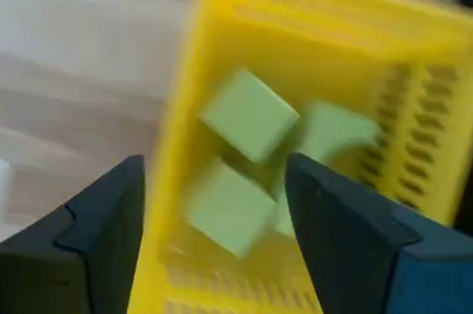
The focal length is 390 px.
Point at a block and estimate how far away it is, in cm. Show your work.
Pixel: (249, 114)
Edges: (220, 91), (280, 141)
Apparent size = sqrt((280 - 220)^2 + (141 - 91)^2) = 78 px
Physical size: about 3.3 cm
Depth = focal length * physical size / apparent size = 390 * 3.3 / 78 = 16.5 cm
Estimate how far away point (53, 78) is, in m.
0.193
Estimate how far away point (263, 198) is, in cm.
16.5
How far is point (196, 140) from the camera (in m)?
0.197
